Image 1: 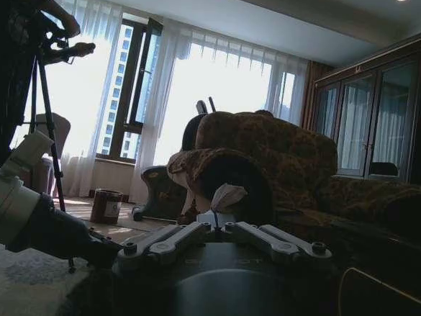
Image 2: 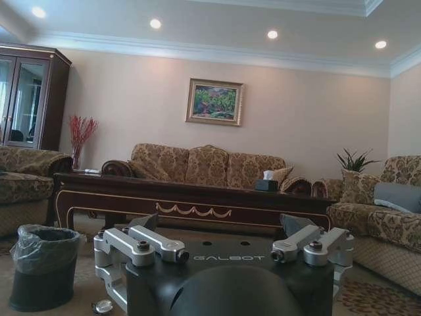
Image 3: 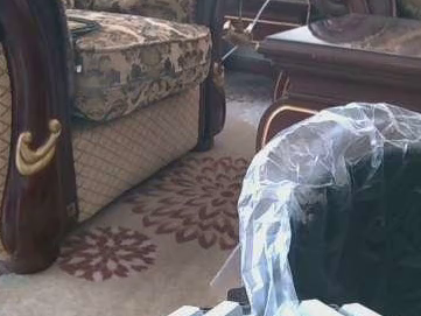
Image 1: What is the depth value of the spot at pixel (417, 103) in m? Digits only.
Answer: 2.51
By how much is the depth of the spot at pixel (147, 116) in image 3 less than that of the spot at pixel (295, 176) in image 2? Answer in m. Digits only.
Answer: 2.48
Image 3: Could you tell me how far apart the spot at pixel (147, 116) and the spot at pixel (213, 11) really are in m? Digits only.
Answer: 0.45
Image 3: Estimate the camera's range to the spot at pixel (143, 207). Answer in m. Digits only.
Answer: 1.27
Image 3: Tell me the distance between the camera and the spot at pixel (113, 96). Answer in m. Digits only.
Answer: 1.02
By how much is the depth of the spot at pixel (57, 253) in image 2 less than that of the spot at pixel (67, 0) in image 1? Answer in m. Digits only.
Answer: 2.12
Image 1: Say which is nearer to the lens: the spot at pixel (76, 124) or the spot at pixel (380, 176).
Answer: spot at pixel (380, 176)
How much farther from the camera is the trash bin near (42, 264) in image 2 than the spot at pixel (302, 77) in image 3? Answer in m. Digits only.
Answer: 0.28
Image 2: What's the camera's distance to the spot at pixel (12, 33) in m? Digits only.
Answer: 3.61
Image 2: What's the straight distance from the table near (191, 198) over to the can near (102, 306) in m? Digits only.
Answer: 0.73
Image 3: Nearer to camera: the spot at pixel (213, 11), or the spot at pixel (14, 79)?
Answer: spot at pixel (14, 79)
